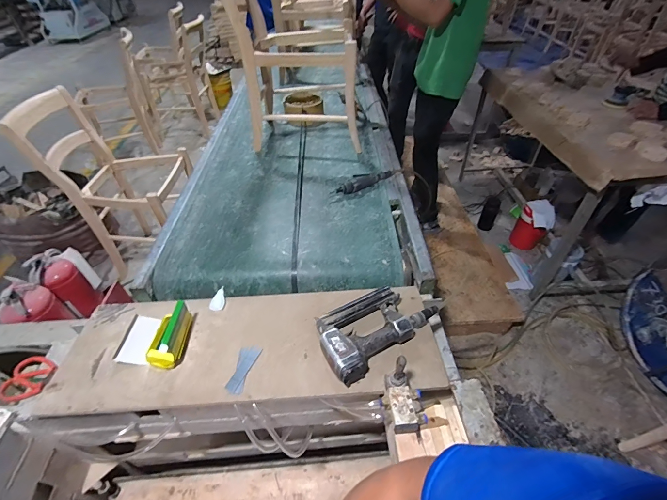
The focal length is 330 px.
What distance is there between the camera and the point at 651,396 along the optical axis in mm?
1433

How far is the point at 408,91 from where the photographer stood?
220.5 cm

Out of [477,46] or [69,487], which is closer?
[69,487]

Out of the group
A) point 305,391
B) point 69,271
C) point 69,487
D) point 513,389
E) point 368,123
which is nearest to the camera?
point 305,391

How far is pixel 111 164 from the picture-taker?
1.831 metres

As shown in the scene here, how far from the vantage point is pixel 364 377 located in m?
0.689

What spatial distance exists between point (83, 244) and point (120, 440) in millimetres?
1571

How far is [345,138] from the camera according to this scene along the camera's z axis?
170.8 cm

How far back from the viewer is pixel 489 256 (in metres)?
1.911

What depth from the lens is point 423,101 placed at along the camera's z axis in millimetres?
1718

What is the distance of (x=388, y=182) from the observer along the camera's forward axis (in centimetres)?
142.4

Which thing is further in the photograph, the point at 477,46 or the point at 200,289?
the point at 477,46

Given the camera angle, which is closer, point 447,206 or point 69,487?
point 69,487

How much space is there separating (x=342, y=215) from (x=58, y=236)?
163.3 cm

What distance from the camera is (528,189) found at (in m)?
2.398

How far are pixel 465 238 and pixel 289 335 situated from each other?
1557 millimetres

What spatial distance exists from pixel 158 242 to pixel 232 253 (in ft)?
0.985

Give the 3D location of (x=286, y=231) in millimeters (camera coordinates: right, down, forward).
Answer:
(-167, -67, 1184)

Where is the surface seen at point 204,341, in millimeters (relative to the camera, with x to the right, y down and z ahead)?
(-299, 213, 769)

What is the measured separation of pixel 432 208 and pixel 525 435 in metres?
1.200

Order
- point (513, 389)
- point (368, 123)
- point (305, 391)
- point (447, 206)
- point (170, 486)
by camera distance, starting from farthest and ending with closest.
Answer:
point (447, 206)
point (368, 123)
point (513, 389)
point (170, 486)
point (305, 391)

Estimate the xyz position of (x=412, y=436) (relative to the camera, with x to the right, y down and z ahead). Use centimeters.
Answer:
(14.1, 33.4, 59.3)

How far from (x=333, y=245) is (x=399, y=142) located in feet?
5.528
